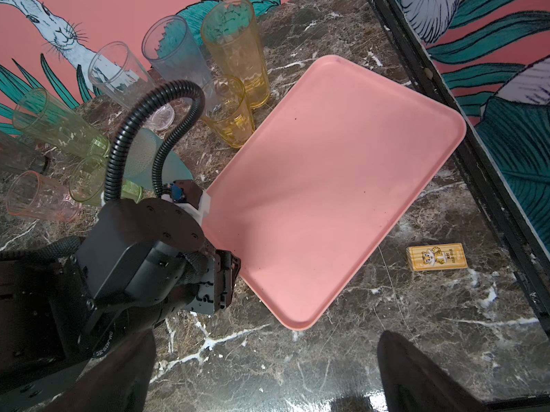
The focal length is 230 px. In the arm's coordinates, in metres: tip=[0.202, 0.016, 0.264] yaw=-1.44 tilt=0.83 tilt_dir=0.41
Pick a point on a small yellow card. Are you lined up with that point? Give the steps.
Small yellow card: at (436, 258)
Going straight down, the gripper lands at: (313, 309)
Offset right in the picture ≈ 0.159 m
Offset up in the picture ≈ 0.058 m
Picture right, in the arm's axes = (cos(yaw), sin(yaw)) = (cos(-1.44), sin(-1.44)) = (0.130, -0.991)
Picture up, in the arm's axes = (-sin(yaw), cos(yaw)) = (0.991, 0.130)
Move = offset right × picture right + offset up × picture up = 0.159 × (0.130, -0.991) + 0.058 × (0.991, 0.130) = (0.078, -0.150) m
New position = tip + move = (0.202, 0.016) + (0.078, -0.150) = (0.280, -0.134) m
Distance to move = √(0.078² + (-0.150)²) = 0.169 m
Lined up (within 0.02 m)? 0.169 ≥ 0.02, so no
